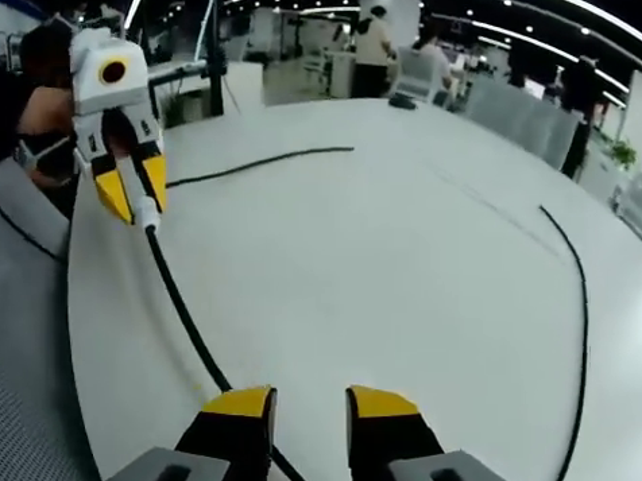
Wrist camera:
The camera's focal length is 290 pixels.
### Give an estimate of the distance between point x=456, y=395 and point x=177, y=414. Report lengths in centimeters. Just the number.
20.6

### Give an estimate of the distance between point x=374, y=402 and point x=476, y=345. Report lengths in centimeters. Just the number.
18.2

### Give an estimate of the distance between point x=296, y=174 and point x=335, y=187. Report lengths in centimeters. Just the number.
6.5

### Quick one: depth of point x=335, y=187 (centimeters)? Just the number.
39.7

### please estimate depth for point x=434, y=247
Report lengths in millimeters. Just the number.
315

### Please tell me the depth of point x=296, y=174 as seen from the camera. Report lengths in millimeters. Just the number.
418

